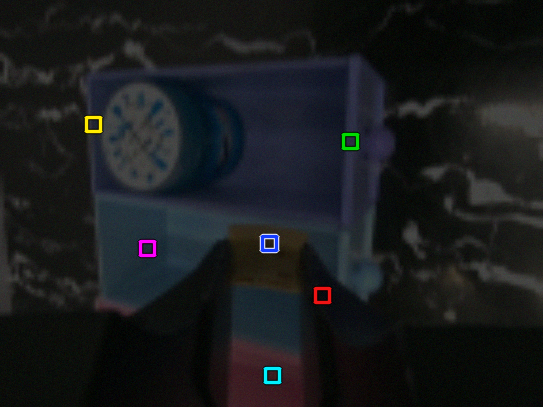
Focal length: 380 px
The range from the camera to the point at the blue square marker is 5 in.
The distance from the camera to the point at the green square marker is 6 in.
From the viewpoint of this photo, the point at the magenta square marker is 11 in away.
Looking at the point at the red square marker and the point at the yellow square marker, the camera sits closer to the point at the red square marker.
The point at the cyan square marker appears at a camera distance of 11 in.
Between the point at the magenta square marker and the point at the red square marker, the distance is 9 in.
